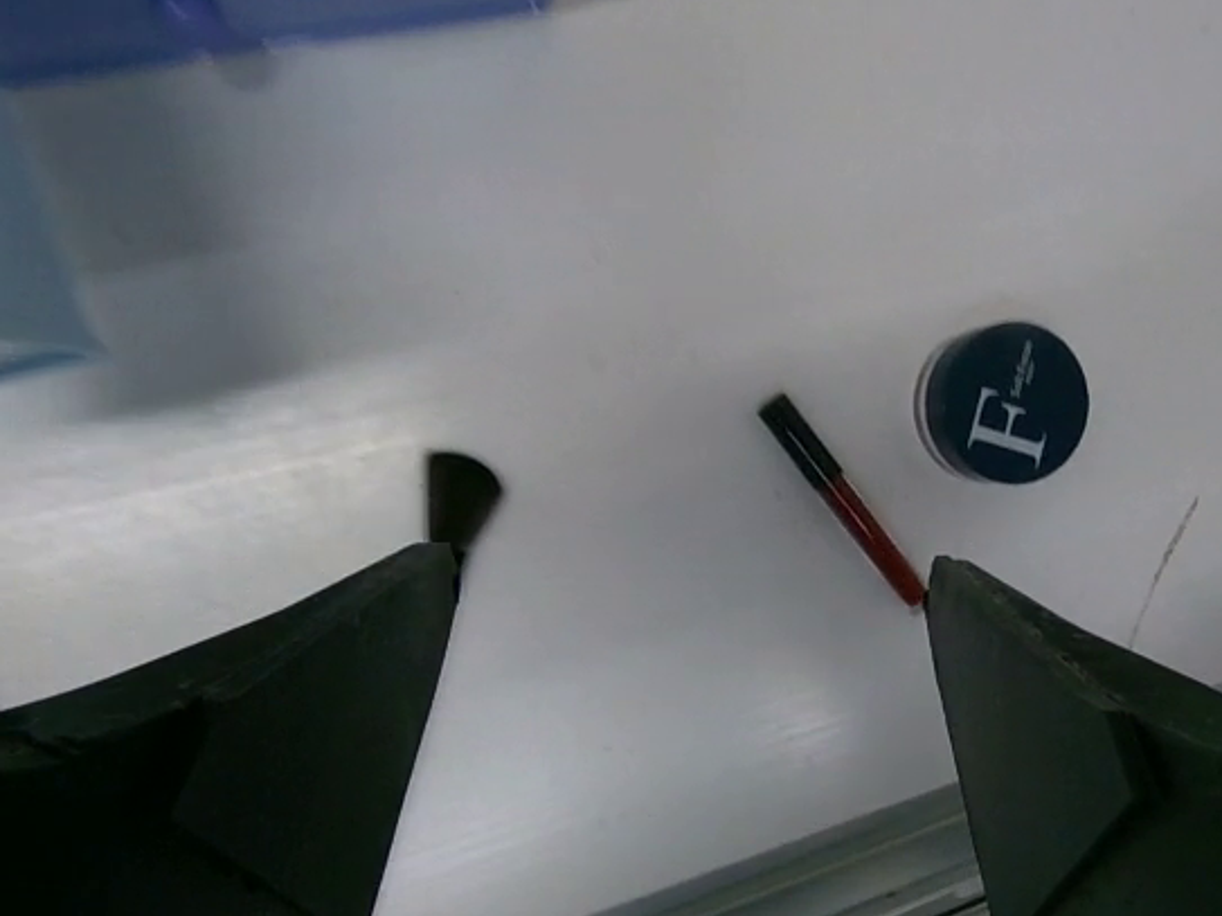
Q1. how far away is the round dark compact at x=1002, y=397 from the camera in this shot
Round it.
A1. roughly 34 centimeters

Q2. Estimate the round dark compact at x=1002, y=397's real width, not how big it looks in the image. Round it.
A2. roughly 7 centimeters

